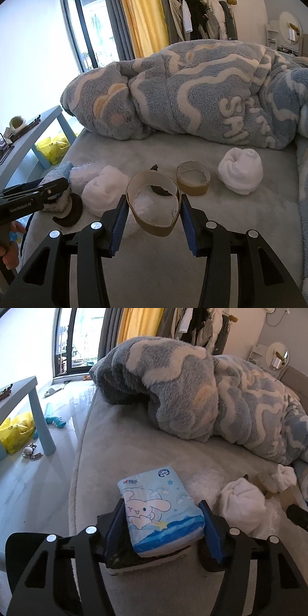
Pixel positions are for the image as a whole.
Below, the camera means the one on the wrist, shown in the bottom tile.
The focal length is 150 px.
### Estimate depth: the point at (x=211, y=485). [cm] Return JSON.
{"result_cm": 13.7}

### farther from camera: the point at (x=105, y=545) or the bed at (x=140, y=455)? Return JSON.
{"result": "bed at (x=140, y=455)"}

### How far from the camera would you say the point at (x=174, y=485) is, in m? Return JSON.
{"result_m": 0.122}

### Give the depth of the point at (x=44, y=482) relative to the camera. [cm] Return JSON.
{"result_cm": 58.4}

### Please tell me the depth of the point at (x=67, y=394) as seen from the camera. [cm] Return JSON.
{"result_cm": 123.5}

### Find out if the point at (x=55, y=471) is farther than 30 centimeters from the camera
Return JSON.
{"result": true}

